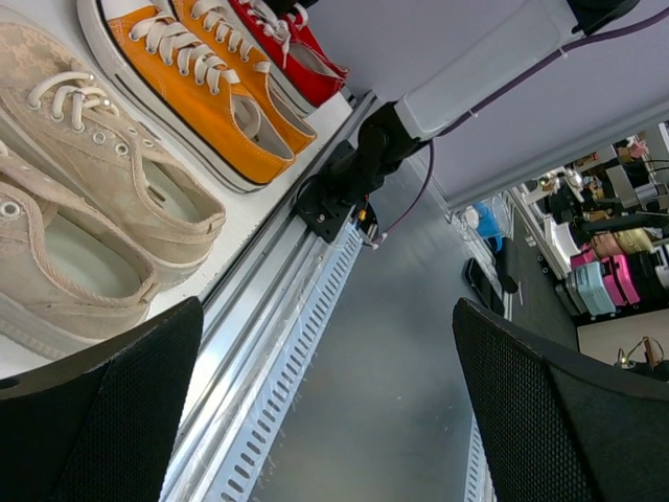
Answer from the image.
Q: How much distance separates the camera from the spot at pixel (629,250)?
A: 433.6 cm
Q: Distance of the spot at pixel (548,164) from the lens?
A: 77.5 cm
Q: Give me the range from the camera to the spot at pixel (339,73).
A: 57.5 cm
Q: What is the distance between the camera and the spot at pixel (4,390)?
A: 6.6 cm
Q: Give me the depth of the spot at pixel (545,37).
A: 38.7 cm
Q: Say whether the spot at pixel (518,200) is located less than 60 cm from the camera that shot this. Write 1 for yes and 0 for no.
A: 0
Q: How far is the spot at pixel (545,37) to the spot at pixel (75,264)?
A: 44.7 cm
Q: Checking: how far is the spot at pixel (75,264) from my camera right now?
A: 27.8 cm
